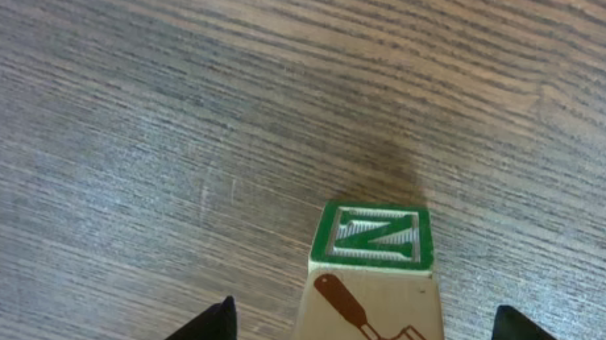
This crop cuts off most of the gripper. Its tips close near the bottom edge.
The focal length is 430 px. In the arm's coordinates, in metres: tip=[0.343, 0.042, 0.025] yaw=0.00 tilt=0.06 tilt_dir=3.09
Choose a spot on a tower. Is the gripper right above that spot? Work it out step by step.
Tower: pixel (370, 278)
Going straight down, the gripper lands at: (370, 234)
Offset right in the image ≈ 0.001 m
Offset up in the image ≈ 0.011 m (measured in the arm's xy plane; from this camera angle, the point appears below the landing spot)
Image right, in the arm's axes = (cos(yaw), sin(yaw)) = (cos(0.00), sin(0.00)) = (1.000, 0.000)
Image up, in the arm's axes = (-sin(yaw), cos(yaw)) = (0.000, 1.000)
Move = offset right * image right + offset up * image up = 0.001 * (1.000, 0.000) + 0.011 * (0.000, 1.000) = (0.001, 0.011) m
Target = tip + move = (0.343, 0.042) + (0.001, 0.011) = (0.344, 0.053) m
Distance to move = sqrt(0.001^2 + 0.011^2) = 0.011 m
Lined up (within 0.02 m)? 0.011 < 0.02, so yes
